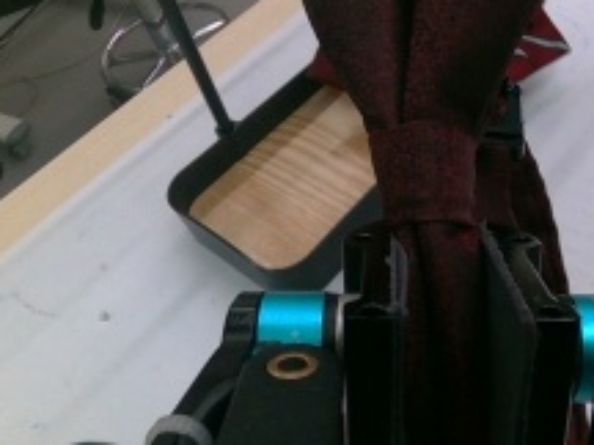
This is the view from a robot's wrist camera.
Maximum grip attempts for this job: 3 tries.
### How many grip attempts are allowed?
3 tries

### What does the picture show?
A black gripper with blue parts holds dark red fabric above a white surface, near a black-rimmed tray with a wood-look base.

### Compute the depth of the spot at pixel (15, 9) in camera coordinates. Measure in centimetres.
200.8

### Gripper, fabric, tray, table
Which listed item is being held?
Fabric

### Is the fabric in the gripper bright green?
No, it's dark red.

